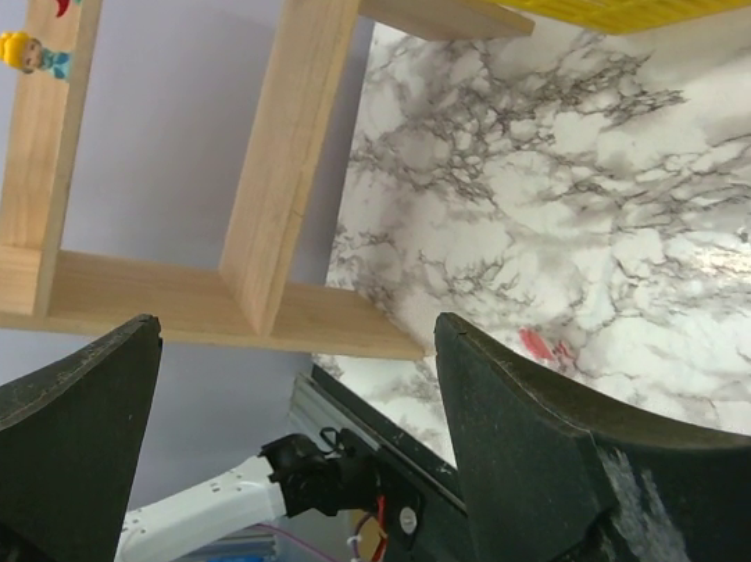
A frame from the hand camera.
[request] Looking at this frame, how far are the fingertips from the yellow-haired toy at x=22, y=52?
Options: 206.2 centimetres | 120.4 centimetres | 70.4 centimetres | 41.1 centimetres
[reply] 41.1 centimetres
